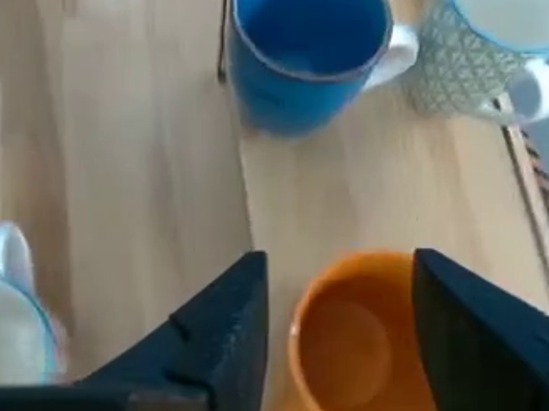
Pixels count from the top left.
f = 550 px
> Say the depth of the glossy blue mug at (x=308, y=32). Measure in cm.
About 32.8 centimetres
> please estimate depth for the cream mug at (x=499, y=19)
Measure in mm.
About 300 millimetres
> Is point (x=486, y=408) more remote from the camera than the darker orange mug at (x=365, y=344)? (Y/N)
N
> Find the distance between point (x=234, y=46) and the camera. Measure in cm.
About 28.7 centimetres
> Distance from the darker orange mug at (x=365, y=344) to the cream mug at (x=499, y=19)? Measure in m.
About 0.205 metres
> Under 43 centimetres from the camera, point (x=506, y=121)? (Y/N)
Y
